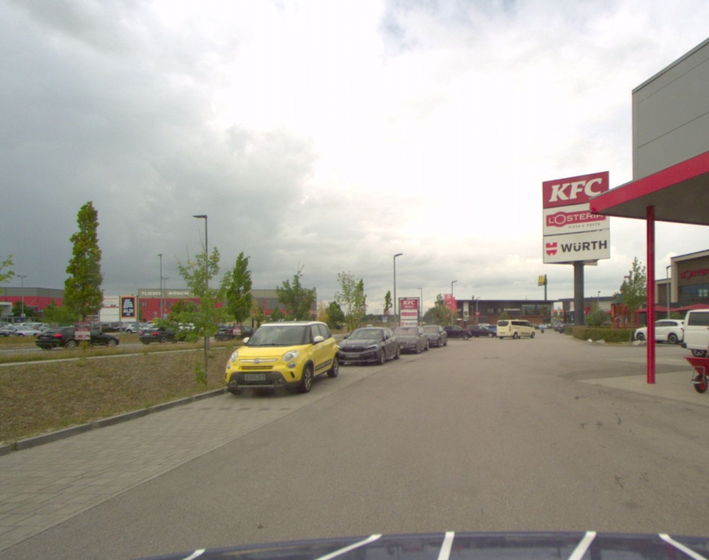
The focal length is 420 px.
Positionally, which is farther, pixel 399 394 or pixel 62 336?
pixel 62 336

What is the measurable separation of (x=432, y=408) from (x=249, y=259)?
2789 centimetres

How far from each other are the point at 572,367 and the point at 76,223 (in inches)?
916

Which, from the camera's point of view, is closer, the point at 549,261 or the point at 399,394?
the point at 399,394

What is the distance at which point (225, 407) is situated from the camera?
9.35 meters

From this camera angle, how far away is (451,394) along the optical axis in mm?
9010

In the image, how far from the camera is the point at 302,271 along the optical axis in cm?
2414

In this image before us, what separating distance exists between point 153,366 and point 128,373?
1387mm

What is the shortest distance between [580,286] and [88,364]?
47932 millimetres

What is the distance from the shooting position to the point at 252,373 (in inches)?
372

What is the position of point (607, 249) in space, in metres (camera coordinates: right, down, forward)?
(29.97, -3.87, 44.43)

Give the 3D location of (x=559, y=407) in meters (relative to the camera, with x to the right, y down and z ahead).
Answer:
(3.80, 2.35, 6.92)

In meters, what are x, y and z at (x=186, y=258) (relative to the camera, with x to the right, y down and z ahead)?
(-5.65, -0.67, 16.98)

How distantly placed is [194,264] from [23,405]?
628 centimetres

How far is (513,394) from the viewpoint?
8431mm

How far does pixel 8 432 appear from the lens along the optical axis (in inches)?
494

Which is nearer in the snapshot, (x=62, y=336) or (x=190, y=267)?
(x=190, y=267)

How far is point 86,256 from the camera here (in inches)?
934

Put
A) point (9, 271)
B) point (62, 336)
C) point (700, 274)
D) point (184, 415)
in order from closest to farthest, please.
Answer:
point (184, 415)
point (9, 271)
point (62, 336)
point (700, 274)

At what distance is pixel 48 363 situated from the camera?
19514 mm

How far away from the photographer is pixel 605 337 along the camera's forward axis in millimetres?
28897

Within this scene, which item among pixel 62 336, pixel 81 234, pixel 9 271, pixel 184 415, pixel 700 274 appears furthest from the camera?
pixel 700 274

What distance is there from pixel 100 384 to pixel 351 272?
16.6m
